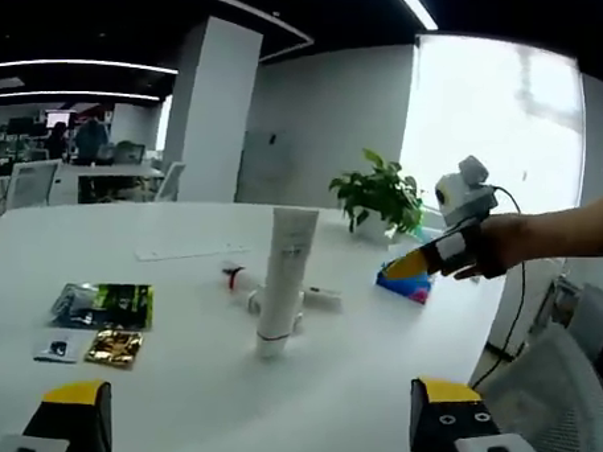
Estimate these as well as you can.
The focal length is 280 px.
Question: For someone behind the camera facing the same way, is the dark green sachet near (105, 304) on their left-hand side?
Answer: yes

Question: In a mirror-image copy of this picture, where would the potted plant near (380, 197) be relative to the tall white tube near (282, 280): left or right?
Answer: left

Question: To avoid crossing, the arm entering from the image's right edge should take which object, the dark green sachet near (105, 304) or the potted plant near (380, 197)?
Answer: the potted plant

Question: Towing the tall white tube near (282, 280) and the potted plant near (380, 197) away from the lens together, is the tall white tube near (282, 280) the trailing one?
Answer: yes

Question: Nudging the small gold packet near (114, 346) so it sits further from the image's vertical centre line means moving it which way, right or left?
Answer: left

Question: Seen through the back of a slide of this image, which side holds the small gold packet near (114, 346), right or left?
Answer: right

